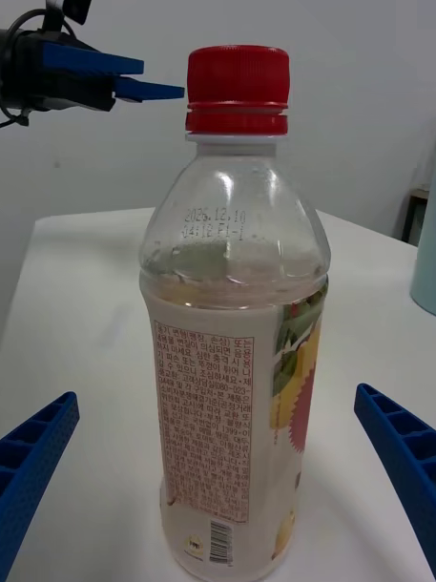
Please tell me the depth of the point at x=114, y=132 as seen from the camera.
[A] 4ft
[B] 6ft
[A]
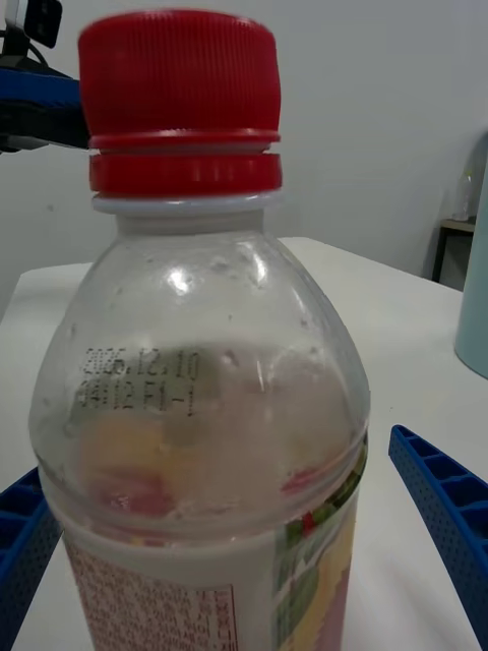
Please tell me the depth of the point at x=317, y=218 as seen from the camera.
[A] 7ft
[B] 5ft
[B]
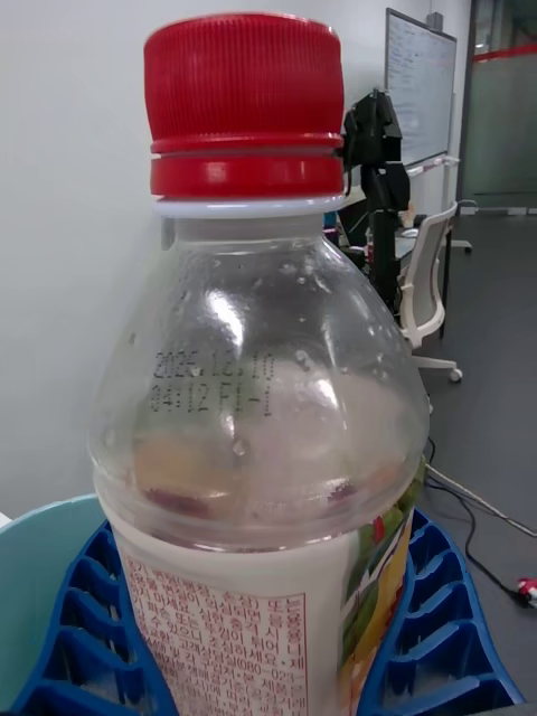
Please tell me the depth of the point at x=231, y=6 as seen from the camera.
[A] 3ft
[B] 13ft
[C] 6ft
[C]
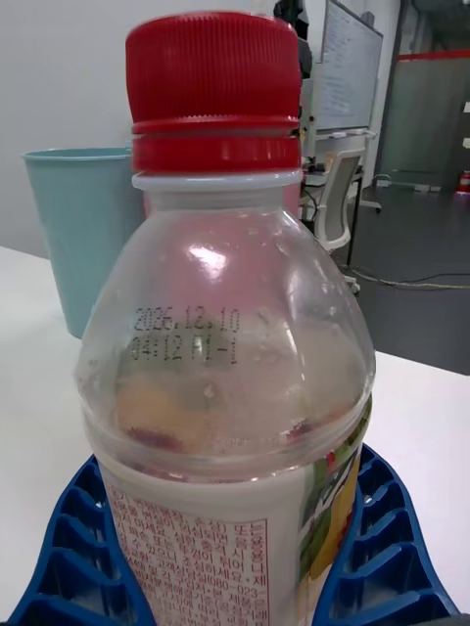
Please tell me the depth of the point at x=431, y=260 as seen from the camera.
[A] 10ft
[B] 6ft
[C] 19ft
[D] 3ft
[A]
